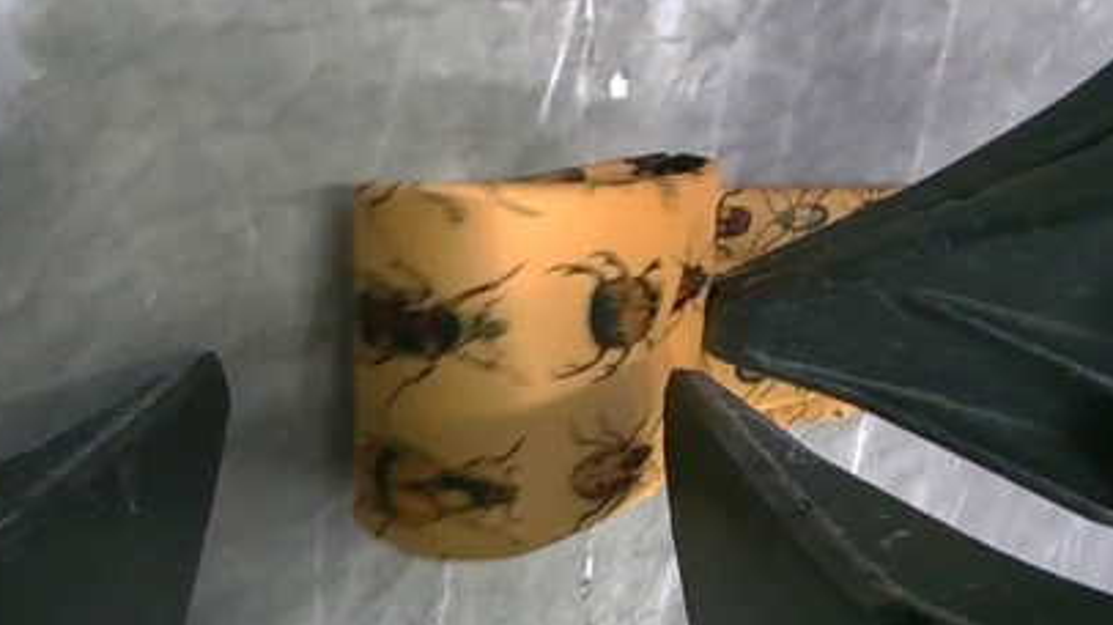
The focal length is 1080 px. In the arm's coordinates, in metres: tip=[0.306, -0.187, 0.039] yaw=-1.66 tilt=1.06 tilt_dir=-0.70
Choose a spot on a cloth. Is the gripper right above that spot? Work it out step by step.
Cloth: pixel (530, 308)
Going straight down, the gripper lands at: (426, 386)
Offset right in the image ≈ 0.010 m
Offset up in the image ≈ 0.011 m
Image right, in the arm's axes = (cos(yaw), sin(yaw)) = (cos(-1.66), sin(-1.66)) = (-0.089, -0.996)
Image up, in the arm's axes = (-sin(yaw), cos(yaw)) = (0.996, -0.089)
Move = offset right · image right + offset up · image up = 0.010 · (-0.089, -0.996) + 0.011 · (0.996, -0.089) = (0.010, -0.011) m
Goal = tip + move = (0.306, -0.187) + (0.010, -0.011) = (0.316, -0.198) m
Distance to move = √(0.010² + (-0.011)²) = 0.015 m
Lined up (within 0.02 m)? 0.015 < 0.02, so yes
